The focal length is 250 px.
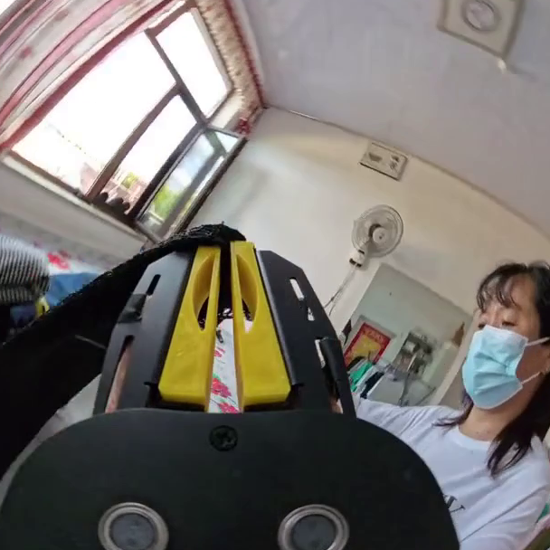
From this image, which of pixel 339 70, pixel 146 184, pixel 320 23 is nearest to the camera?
pixel 320 23

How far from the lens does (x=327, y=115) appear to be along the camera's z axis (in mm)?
3013

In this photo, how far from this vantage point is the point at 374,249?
278.6 centimetres

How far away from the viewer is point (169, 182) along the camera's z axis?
299.0 cm

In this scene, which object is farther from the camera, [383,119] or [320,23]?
[383,119]

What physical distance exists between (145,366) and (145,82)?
3.041 metres

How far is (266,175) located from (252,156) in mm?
361

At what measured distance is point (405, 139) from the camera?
273.2 cm

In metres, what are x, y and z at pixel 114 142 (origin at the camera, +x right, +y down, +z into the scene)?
(-1.685, -1.399, 2.112)

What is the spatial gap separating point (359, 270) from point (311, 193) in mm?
1097

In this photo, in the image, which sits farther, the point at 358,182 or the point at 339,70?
the point at 358,182

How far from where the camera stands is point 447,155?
8.429 feet

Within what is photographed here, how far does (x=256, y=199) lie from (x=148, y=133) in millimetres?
1559

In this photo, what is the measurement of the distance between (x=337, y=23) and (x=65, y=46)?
2.371 m

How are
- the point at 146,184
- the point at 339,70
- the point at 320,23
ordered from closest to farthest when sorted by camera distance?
1. the point at 320,23
2. the point at 339,70
3. the point at 146,184

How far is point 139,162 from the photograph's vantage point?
2547 mm

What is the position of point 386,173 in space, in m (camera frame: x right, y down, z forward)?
(1.473, -1.241, 2.979)

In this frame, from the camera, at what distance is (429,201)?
9.457ft

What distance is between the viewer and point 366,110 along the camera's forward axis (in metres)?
2.611

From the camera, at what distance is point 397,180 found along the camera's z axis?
2.956m

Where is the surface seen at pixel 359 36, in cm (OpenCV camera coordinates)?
(92.4, -216.0, 168.4)

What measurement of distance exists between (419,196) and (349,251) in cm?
119.5

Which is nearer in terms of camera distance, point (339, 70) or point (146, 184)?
point (339, 70)
